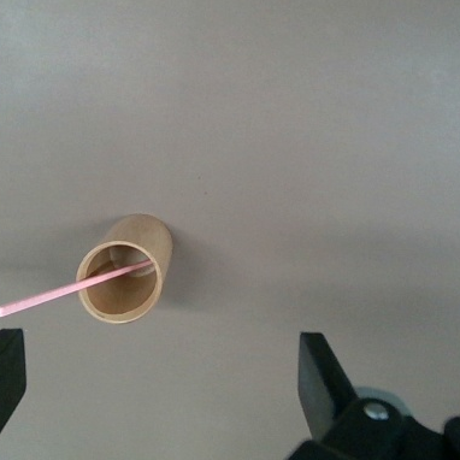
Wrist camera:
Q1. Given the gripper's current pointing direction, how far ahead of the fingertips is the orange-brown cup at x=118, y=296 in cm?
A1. approximately 31.4 centimeters

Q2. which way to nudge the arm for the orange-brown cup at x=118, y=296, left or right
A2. left

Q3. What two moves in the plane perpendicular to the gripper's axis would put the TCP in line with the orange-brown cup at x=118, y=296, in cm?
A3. 6.8 centimeters left, 10.7 centimeters down

